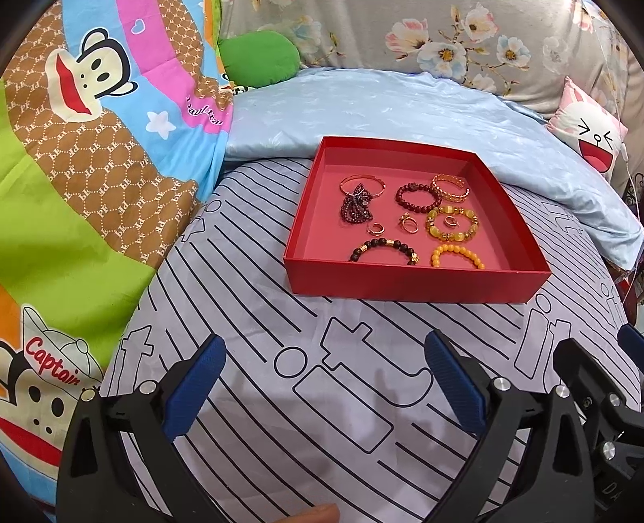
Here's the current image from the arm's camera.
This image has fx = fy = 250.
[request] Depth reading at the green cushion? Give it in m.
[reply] 0.656
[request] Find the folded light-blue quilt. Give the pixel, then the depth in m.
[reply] (396,112), 0.453 m
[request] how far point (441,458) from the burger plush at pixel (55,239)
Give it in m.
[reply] Not in frame.
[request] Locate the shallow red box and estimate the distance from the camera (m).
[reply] (408,284), 0.184 m
